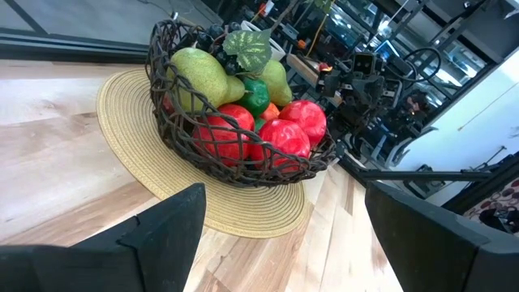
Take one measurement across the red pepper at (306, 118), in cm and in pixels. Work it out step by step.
True span ≈ 7.4 cm
Edge pixels: (289, 103), (324, 134)
Apparent span = √((324 - 289)² + (134 - 103)²) = 47 px
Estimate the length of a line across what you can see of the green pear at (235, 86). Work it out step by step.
True span ≈ 2.9 cm
Edge pixels: (233, 102), (237, 78)
Apparent span = √((237 - 233)² + (102 - 78)²) = 24 px
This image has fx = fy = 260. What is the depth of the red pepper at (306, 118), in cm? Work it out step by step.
Distance = focal length × true span / apparent span = 260 × 7.4 / 47 = 40.9 cm
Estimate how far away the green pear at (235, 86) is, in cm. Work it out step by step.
Distance = focal length × true span / apparent span = 260 × 2.9 / 24 = 31.4 cm
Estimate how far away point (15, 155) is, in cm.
22.3
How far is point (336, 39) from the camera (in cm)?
482.0
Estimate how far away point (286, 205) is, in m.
0.425
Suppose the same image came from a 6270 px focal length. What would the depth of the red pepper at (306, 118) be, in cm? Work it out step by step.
Distance = focal length × true span / apparent span = 6270 × 7.4 / 47 = 987.2 cm
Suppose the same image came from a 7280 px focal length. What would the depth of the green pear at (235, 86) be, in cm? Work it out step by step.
Distance = focal length × true span / apparent span = 7280 × 2.9 / 24 = 879.7 cm
